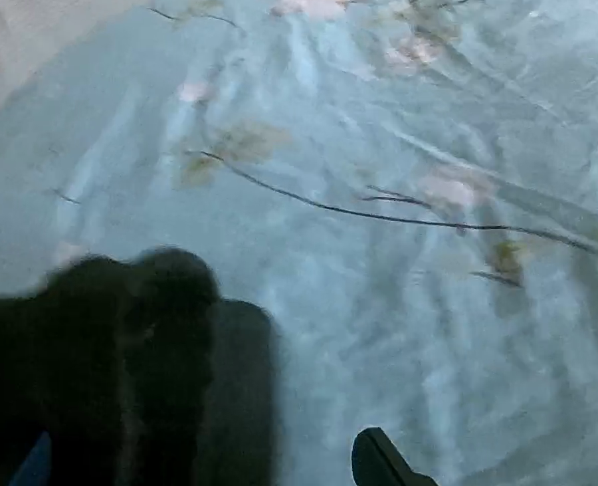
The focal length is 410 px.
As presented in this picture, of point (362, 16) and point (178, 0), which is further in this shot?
point (178, 0)

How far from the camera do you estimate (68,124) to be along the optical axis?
1.415 ft

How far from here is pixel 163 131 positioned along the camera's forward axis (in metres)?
0.31

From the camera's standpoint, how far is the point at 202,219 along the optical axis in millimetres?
226

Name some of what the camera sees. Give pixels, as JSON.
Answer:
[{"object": "pants", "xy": [89, 413]}]

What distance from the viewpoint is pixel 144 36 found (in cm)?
45.3

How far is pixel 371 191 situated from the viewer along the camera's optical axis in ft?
0.63

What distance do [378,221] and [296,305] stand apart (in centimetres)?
5.2

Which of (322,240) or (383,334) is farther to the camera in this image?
(322,240)

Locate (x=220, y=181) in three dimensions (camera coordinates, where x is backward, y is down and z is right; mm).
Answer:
(-240, -37, -45)

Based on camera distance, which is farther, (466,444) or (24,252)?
(24,252)

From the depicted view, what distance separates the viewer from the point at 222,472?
0.12 m

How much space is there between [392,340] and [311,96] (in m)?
0.18

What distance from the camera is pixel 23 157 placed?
450 mm

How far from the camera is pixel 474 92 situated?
0.689 ft

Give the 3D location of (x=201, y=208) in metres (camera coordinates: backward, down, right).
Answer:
(-0.232, -0.021, -0.055)

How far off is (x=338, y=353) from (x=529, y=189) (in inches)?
4.17

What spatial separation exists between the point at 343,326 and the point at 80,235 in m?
0.21
